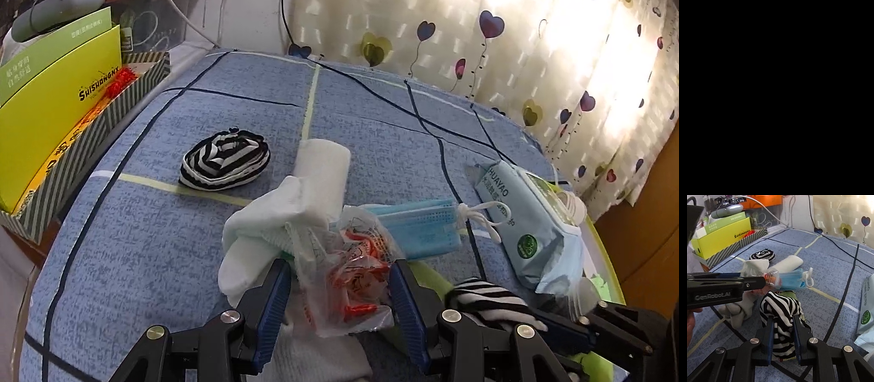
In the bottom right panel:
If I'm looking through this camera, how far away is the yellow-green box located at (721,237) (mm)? 388 mm.
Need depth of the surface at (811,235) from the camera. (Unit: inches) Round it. 17 in.
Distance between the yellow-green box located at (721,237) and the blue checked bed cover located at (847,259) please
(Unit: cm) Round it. 47 cm.
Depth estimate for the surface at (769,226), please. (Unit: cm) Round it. 60 cm.
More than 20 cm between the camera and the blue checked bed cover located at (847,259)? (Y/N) Y.
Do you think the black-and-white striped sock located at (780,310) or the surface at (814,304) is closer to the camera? The black-and-white striped sock located at (780,310).
